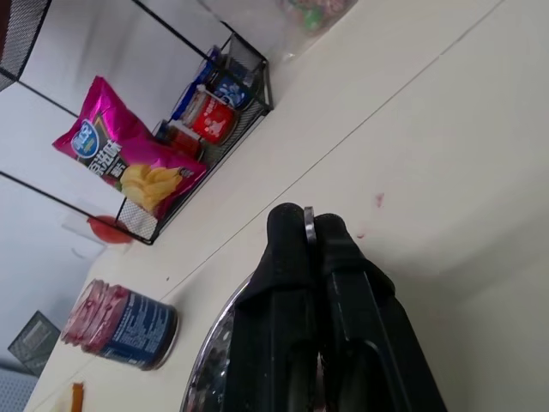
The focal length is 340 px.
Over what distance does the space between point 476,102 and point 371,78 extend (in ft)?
0.354

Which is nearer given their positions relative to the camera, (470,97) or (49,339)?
(470,97)

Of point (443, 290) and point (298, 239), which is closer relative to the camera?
point (298, 239)

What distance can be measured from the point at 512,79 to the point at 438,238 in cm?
8.6

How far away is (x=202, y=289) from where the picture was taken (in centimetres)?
30.7

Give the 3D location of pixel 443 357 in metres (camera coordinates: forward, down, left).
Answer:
(0.115, 0.052, -0.060)

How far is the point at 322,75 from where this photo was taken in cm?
34.2

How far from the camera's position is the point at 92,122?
452 mm

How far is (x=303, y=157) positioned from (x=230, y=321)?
14.8cm

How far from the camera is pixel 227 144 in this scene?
18.88 inches

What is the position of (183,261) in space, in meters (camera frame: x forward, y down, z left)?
(0.383, 0.063, 0.100)

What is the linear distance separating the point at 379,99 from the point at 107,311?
266mm

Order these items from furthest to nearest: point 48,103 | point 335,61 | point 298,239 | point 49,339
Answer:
1. point 49,339
2. point 48,103
3. point 335,61
4. point 298,239

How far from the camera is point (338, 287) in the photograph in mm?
66

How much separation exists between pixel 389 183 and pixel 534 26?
0.332ft

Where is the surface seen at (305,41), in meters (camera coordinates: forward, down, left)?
(0.421, -0.207, -0.044)

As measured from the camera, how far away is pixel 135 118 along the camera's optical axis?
1.571ft

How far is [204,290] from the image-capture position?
302 millimetres

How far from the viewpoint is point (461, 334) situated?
115 millimetres

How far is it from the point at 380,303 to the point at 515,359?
0.067 meters

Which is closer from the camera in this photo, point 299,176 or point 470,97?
point 470,97

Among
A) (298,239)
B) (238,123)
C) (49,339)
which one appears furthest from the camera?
(49,339)

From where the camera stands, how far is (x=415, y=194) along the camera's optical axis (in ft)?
0.541
